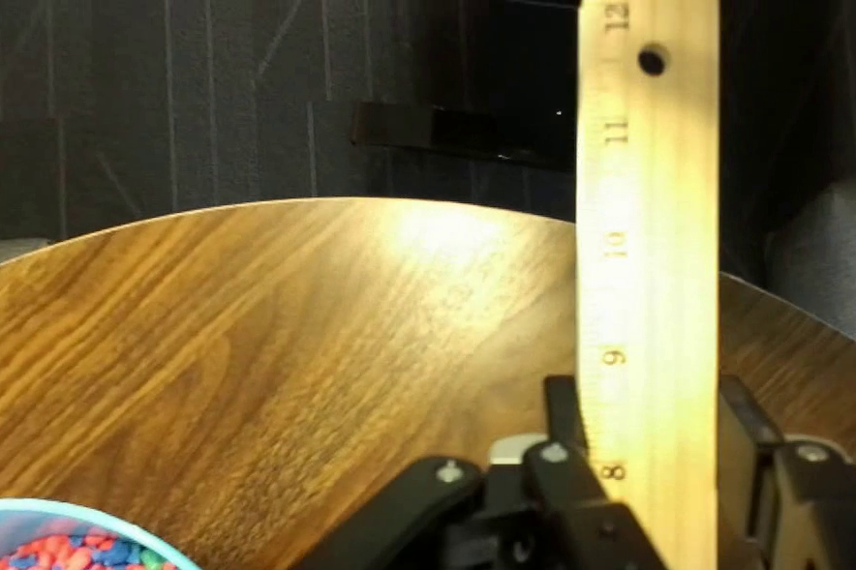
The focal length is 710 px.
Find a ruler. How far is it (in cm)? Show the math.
Position in the image: (648, 40)
Opposite edges: (578, 290), (717, 291)
Apparent size = √((717 − 578)² + (291 − 290)²) = 139 px
Physical size ≈ 3.2 cm
Depth = focal length × physical size ÷ apparent size = 710 × 3.2 ÷ 139 = 16.3 cm
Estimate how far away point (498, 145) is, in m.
1.30
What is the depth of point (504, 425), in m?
0.28
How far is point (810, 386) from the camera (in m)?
0.28
